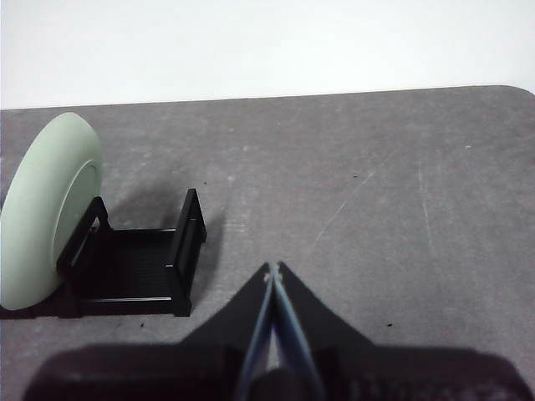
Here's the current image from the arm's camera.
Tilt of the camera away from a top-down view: 50°
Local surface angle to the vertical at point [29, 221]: 0°
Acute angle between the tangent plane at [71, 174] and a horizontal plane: 80°
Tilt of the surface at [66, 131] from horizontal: 60°
